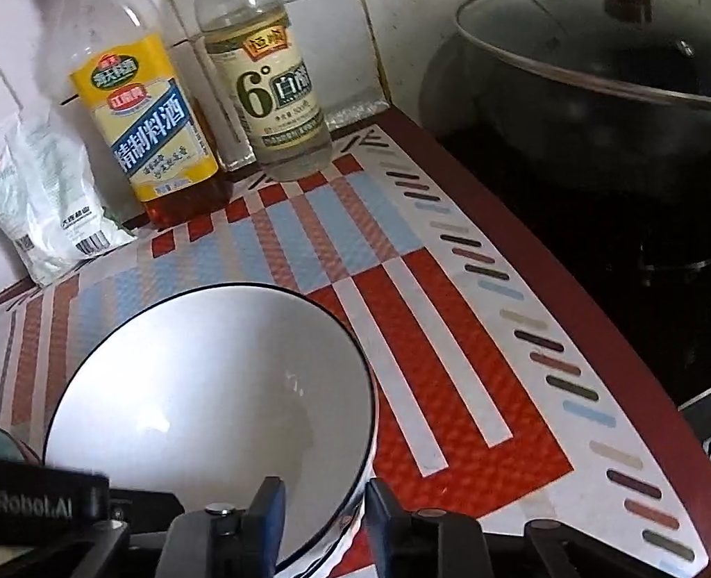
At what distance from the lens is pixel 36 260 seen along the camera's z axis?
1.265ft

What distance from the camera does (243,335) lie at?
173mm

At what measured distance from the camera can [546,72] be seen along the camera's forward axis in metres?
0.256

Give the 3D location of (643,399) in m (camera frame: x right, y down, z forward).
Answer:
(0.145, 0.049, 0.223)

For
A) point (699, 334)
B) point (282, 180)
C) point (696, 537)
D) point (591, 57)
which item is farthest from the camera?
point (282, 180)

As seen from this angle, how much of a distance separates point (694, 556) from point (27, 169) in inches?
20.48

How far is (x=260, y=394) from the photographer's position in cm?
17.1

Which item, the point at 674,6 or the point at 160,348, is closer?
the point at 160,348

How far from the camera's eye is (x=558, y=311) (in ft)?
0.889

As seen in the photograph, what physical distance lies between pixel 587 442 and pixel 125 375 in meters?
0.202

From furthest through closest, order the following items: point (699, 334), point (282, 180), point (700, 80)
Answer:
point (282, 180) → point (699, 334) → point (700, 80)

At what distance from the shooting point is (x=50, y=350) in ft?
1.134

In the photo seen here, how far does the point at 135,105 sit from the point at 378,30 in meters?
0.223

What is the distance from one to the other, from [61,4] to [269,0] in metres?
0.166

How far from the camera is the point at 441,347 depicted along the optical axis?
0.895ft

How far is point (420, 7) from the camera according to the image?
1.382 feet

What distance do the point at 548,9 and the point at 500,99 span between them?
9.2cm

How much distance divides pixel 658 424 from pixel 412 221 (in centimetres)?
20.5

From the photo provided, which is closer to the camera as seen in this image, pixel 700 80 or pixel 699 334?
pixel 700 80

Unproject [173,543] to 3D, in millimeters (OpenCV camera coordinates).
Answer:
(-30, 42, 74)

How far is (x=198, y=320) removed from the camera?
0.174 m

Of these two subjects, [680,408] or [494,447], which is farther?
[680,408]

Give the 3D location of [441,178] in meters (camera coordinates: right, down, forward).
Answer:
(0.065, -0.084, 0.376)
